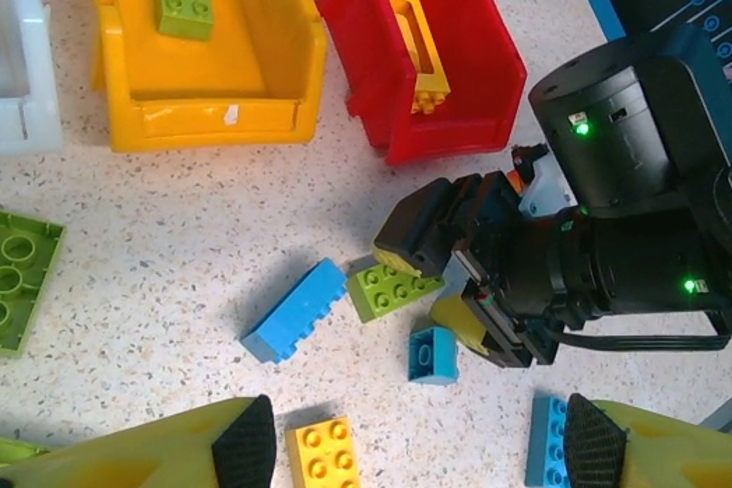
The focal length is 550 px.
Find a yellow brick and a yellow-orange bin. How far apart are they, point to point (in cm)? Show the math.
Yellow brick: at (326, 466), depth ≈ 29.2 cm
Yellow-orange bin: at (281, 46), depth ≈ 35.5 cm
Difference across the image ≈ 25.0 cm
Depth difference = 35.5 - 29.2 = 6.3 cm
Straight-line distance = √(difference across the image² + depth difference²) = √(25.0² + 6.3²) = 25.8 cm
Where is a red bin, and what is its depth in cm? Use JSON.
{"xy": [372, 60], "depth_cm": 38.8}
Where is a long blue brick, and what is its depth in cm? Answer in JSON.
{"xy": [292, 309], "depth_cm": 30.6}
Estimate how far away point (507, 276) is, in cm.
29.0
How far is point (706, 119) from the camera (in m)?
0.196
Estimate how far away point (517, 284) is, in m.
0.286
